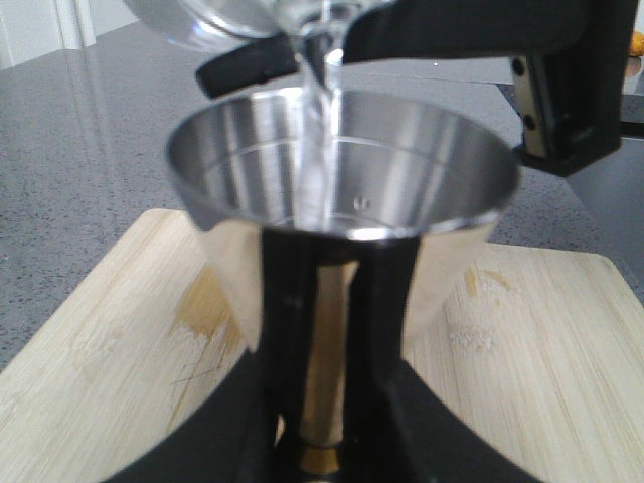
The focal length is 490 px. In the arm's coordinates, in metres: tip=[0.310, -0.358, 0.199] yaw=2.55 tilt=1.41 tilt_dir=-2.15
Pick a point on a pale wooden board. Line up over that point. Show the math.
Pale wooden board: pixel (530, 351)
Going straight down, the gripper lands at: (320, 362)
Gap right in the picture ≈ 0.092 m
Gap up in the picture ≈ 0.075 m
Picture right, in the arm's axes = (cos(yaw), sin(yaw)) = (cos(2.55), sin(2.55)) = (-0.830, 0.558)
Picture up, in the arm's axes = (-sin(yaw), cos(yaw)) = (-0.558, -0.830)
Move = gap right × picture right + gap up × picture up = 0.092 × (-0.830, 0.558) + 0.075 × (-0.558, -0.830) = (-0.118, -0.011) m
Target = tip + move = (0.310, -0.358) + (-0.118, -0.011) = (0.192, -0.369) m
Length of the move = √((-0.118)² + (-0.011)²) = 0.119 m
Lined up to begin with (within 0.02 m)? 0.119 ≥ 0.02, so no
